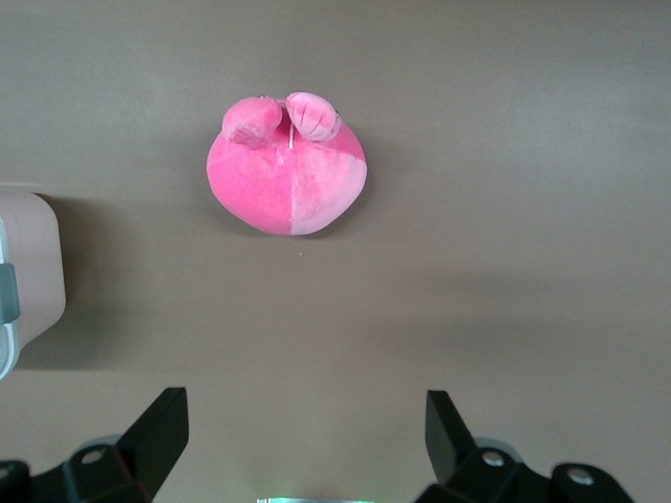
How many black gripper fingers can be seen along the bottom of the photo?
Two
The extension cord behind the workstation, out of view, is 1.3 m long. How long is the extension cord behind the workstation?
1.3 m
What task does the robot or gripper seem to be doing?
It seems to be approaching a soft object to pick it up, perhaps to put it in a container.
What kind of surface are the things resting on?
A plain, smooth grey surface
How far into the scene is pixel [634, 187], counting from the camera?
0.581 metres.
